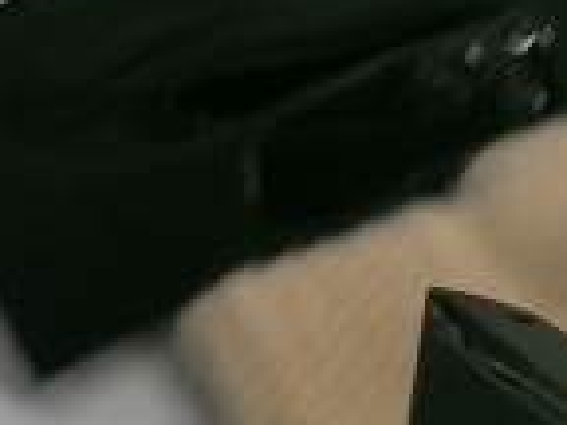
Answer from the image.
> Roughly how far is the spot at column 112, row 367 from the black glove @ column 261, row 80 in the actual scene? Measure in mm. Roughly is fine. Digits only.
67
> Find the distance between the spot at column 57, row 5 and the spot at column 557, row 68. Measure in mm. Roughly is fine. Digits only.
105
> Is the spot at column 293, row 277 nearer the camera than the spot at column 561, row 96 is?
Yes.
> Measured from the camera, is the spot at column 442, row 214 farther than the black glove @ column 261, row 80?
No.
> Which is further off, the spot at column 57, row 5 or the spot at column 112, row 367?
spot at column 57, row 5
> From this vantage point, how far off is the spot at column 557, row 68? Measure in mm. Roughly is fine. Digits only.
186
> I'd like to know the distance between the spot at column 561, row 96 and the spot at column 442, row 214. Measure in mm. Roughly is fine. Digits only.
46
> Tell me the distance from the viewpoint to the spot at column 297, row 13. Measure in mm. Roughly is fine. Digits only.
191
